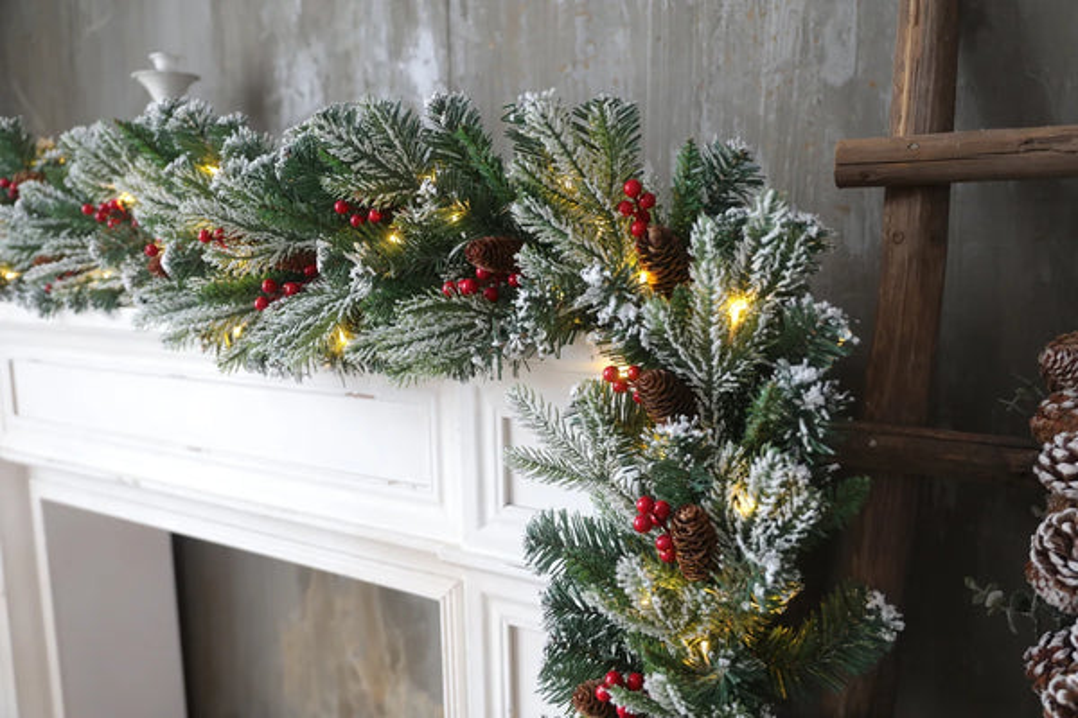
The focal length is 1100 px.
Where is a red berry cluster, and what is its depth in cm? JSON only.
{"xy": [482, 284], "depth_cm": 88.1}
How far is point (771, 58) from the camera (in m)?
1.007
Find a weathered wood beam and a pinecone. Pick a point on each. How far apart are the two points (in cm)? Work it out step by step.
Weathered wood beam: at (935, 453), depth ≈ 85.2 cm
Pinecone: at (694, 541), depth ≈ 76.2 cm
Gap in the image plane ≈ 20.7 cm
Depth gap = 85.2 - 76.2 = 9.0 cm
Straight-line distance = sqrt(gap in the image plane^2 + depth gap^2) = sqrt(20.7^2 + 9.0^2) = 22.6 cm
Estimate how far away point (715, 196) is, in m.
0.861
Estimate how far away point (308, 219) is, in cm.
91.4
